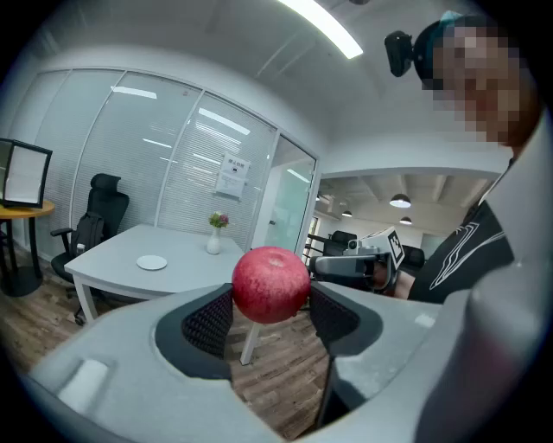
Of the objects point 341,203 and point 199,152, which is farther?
point 341,203

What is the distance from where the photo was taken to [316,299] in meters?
0.083

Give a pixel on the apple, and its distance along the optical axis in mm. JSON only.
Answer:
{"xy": [270, 283], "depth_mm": 82}

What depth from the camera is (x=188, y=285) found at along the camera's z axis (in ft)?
1.548

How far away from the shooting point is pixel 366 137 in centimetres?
172.9

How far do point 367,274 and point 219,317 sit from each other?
0.219m

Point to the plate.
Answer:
(151, 261)

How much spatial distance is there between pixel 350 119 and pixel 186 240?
3.309 m

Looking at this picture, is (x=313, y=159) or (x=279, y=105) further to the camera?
(x=313, y=159)

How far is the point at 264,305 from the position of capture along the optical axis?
0.257 feet

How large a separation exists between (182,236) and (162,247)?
1.206 ft

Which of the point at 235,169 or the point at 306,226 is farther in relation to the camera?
the point at 306,226

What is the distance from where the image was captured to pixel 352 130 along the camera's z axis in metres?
1.974

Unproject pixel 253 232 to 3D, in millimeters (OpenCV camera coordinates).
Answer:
(-290, 171, 1704)

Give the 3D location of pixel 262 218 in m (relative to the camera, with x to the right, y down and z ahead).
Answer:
(-0.187, -0.014, 1.824)

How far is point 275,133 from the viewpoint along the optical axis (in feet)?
5.571

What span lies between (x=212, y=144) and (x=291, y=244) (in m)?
1.873

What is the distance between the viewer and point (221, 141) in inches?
52.29

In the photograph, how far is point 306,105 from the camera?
6.374 ft
